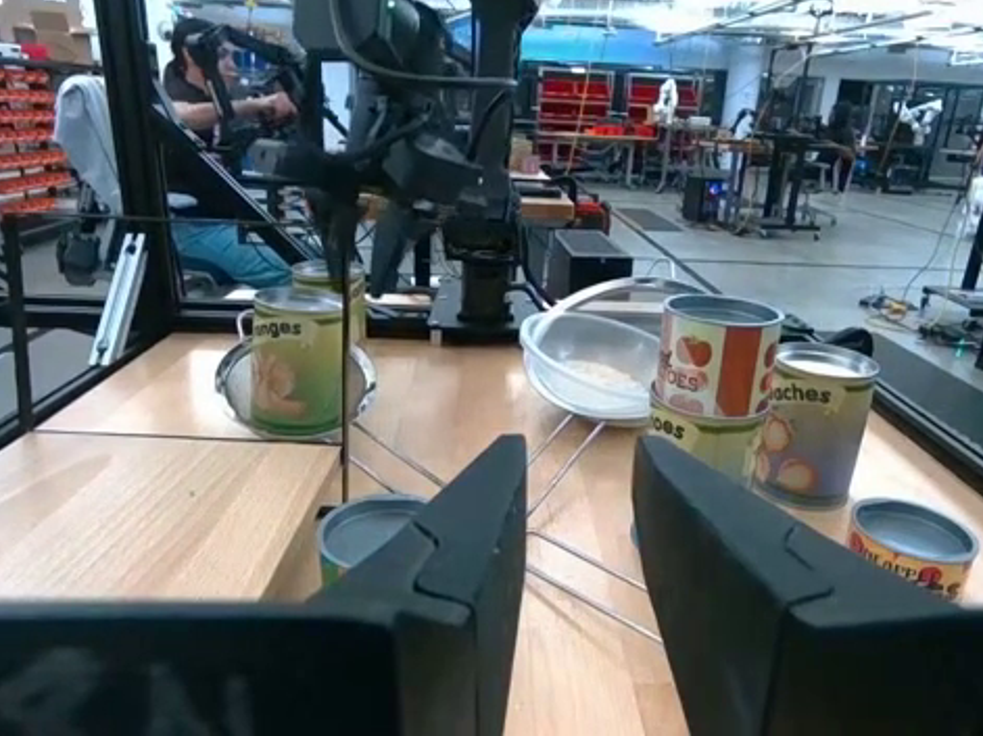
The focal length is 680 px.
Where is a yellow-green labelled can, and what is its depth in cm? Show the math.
Pixel: (297, 315)
Edges: (253, 361), (341, 361)
Size in pixels = 341 − 253 = 88 px
Real size ≈ 6.0 cm
Distance from the camera = focal length × real size ÷ size in pixels = 680 × 6.0 ÷ 88 = 46.4 cm
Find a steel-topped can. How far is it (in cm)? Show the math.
Pixel: (718, 330)
Edges: (660, 349), (772, 363)
Size in pixels = √((772 − 660)² + (363 − 349)²) = 113 px
Real size ≈ 5.8 cm
Distance from the camera = focal length × real size ÷ size in pixels = 680 × 5.8 ÷ 113 = 34.9 cm
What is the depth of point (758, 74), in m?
4.97
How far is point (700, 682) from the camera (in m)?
0.08
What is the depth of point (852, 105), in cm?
500.1
